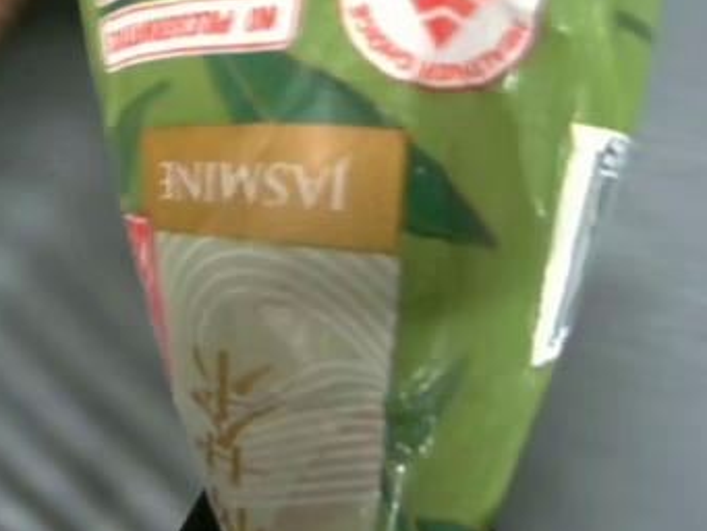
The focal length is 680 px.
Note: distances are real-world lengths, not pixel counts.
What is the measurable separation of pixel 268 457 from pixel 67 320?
0.267ft

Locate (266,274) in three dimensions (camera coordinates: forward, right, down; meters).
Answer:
(0.057, -0.007, 0.001)

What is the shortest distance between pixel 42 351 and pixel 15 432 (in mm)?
18

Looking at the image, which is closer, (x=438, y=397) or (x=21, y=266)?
(x=438, y=397)

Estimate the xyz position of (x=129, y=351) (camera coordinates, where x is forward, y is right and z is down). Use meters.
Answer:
(0.125, -0.042, 0.016)

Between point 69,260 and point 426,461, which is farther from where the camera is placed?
point 69,260

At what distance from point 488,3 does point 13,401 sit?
0.389 ft

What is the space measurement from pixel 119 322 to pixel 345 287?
8.1 cm

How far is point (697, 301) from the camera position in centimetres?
10.7

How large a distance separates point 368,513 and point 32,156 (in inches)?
3.72

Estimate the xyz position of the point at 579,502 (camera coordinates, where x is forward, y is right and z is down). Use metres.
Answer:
(0.116, 0.038, 0.040)

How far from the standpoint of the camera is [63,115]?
0.118 m

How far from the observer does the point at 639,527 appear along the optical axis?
0.378ft

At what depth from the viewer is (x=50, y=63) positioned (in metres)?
0.114

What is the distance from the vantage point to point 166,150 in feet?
0.194

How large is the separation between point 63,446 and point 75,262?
0.037 m

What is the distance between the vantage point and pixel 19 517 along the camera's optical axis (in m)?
0.134

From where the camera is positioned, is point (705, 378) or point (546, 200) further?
point (705, 378)

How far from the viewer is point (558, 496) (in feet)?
0.381

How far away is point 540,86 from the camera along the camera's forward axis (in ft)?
0.190

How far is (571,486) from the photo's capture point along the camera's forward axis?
116 millimetres
